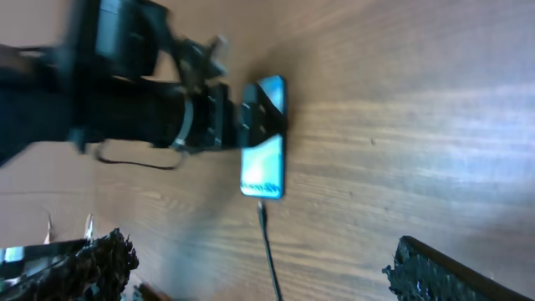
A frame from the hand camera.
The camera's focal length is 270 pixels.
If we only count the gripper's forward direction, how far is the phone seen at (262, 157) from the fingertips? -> 10.0 in.
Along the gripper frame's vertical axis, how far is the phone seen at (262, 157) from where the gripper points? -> 3.5 in down.
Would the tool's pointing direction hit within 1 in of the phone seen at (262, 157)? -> No.
